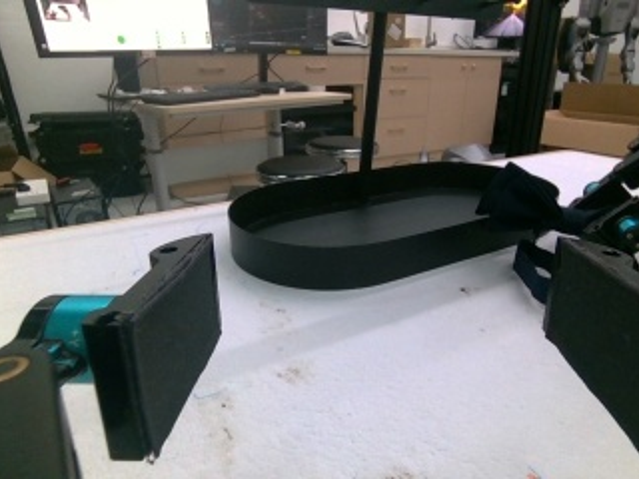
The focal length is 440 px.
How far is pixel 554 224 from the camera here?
29.3 cm

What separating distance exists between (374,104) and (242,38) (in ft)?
5.49

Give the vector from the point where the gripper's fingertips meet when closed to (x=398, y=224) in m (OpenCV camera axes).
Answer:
(0.055, -0.021, 0.269)

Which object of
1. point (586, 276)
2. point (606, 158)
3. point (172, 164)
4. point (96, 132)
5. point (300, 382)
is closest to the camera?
point (586, 276)

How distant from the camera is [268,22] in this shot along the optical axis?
6.095ft

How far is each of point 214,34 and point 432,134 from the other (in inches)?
58.89

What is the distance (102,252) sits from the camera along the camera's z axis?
34.4cm

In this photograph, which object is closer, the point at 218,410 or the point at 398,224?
the point at 218,410

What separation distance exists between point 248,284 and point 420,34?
118.67 inches

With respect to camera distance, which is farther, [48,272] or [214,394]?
[48,272]

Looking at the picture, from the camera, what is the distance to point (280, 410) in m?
0.19

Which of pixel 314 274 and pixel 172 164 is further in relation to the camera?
pixel 172 164

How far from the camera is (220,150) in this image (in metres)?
2.01

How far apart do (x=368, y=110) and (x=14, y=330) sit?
0.31m

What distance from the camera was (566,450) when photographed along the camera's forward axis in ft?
0.53

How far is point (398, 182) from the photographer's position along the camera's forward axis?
0.45 meters

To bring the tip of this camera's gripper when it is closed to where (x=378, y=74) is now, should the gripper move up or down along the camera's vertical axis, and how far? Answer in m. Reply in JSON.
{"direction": "up", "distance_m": 0.154}

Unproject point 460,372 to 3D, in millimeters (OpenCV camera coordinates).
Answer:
(68, 64, 205)

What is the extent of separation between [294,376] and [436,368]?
0.225 ft

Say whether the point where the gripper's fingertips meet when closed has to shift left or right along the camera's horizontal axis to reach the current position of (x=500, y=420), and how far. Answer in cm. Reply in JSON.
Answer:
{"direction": "right", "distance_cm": 6.0}

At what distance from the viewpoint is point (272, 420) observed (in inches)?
7.15

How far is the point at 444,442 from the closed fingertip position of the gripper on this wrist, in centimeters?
9.7

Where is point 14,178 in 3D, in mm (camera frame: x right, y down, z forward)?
(-1473, -295, 2158)

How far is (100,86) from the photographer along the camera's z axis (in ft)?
9.05

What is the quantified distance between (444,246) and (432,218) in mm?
103

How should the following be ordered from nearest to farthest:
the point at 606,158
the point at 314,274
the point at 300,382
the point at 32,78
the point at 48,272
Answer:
the point at 300,382 → the point at 314,274 → the point at 48,272 → the point at 606,158 → the point at 32,78

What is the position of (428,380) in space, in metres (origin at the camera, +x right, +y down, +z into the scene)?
(0.051, 0.066, 0.201)
